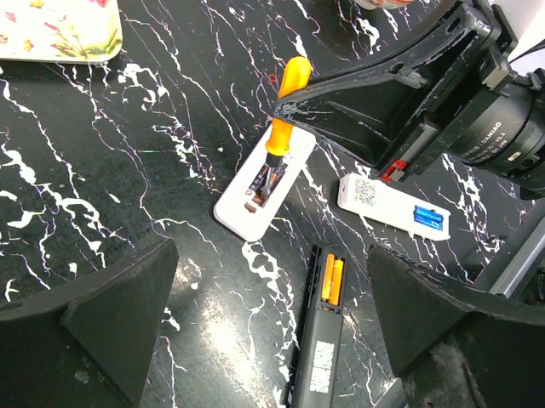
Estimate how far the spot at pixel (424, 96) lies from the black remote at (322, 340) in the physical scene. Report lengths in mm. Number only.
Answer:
216
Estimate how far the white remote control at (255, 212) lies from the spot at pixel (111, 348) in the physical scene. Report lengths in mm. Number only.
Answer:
208
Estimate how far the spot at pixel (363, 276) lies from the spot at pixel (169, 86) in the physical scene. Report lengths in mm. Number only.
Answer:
268
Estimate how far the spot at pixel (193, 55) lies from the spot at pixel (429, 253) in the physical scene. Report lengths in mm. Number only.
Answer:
341
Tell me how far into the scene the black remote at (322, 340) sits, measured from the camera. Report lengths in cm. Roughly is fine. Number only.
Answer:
29
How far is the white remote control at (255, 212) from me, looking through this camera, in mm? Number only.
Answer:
294
